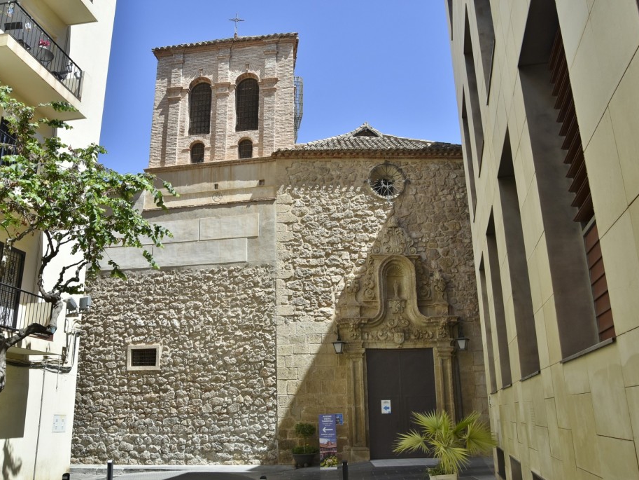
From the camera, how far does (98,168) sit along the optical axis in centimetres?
1095

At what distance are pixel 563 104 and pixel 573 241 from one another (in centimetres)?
123

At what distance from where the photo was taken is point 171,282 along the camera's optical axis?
57.9 feet

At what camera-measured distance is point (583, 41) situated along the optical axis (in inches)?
145

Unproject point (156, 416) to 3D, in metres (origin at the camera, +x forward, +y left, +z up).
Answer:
(16.46, 4.68, -5.06)

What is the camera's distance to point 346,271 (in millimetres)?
17190

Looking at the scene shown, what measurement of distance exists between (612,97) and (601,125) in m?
0.26

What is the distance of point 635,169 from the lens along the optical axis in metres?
2.93

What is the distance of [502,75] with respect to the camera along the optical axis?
268 inches

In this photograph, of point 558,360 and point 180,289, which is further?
point 180,289

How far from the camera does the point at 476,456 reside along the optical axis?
15528 millimetres

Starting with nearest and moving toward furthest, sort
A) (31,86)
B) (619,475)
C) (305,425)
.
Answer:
(619,475)
(31,86)
(305,425)

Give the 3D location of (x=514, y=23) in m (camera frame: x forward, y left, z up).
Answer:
(5.67, -1.91, 2.11)

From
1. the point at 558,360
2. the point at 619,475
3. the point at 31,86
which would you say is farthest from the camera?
the point at 31,86

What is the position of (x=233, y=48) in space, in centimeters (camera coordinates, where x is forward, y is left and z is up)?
(2066, 310, 689)

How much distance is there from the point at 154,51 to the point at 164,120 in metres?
2.86

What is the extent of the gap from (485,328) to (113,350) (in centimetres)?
1106

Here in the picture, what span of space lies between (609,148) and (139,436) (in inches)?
626

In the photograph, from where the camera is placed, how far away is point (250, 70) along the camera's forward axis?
66.6ft

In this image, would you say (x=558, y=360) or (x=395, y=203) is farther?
(x=395, y=203)

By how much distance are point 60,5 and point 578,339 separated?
14.1 meters

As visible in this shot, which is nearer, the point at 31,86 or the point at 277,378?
the point at 31,86

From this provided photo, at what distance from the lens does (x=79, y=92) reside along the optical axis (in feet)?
45.3
